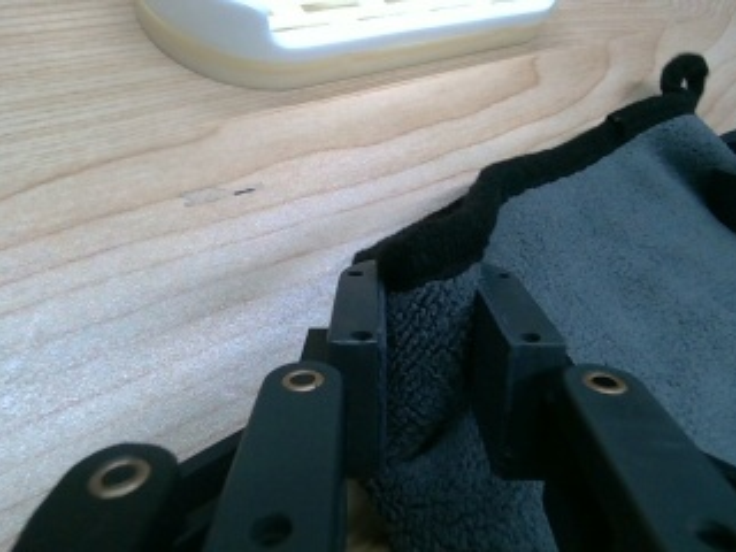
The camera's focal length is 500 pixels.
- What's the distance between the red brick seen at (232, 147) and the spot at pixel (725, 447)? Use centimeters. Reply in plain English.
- I don't see a red brick.
- closer one? the spot at pixel (394, 90) / the towel seen at (428, 346)
Reply in plain English.
- Comparing the spot at pixel (394, 90) with the towel seen at (428, 346), the nearer to the camera is the towel seen at (428, 346).
- What's the range from the camera to the spot at pixel (677, 270)? Use centimeters. Reply in plain English.
- The estimated depth of the spot at pixel (677, 270) from the camera is 14.6 cm.
